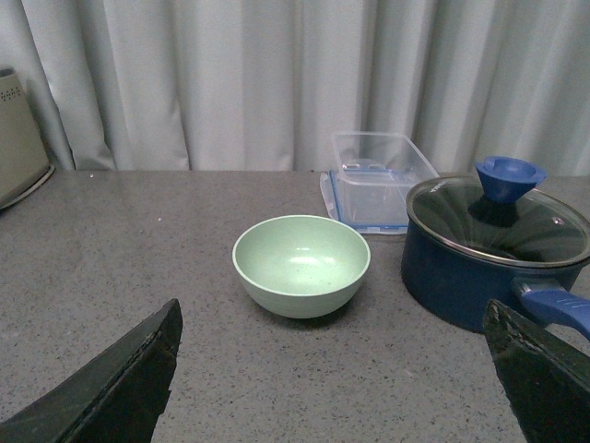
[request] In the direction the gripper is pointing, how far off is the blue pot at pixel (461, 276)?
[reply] 189 millimeters ahead.
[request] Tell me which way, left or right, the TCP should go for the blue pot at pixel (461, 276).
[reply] That's right.
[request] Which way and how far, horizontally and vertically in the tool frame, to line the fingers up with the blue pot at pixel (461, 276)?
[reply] Go 142 millimeters to the right and 135 millimeters down.
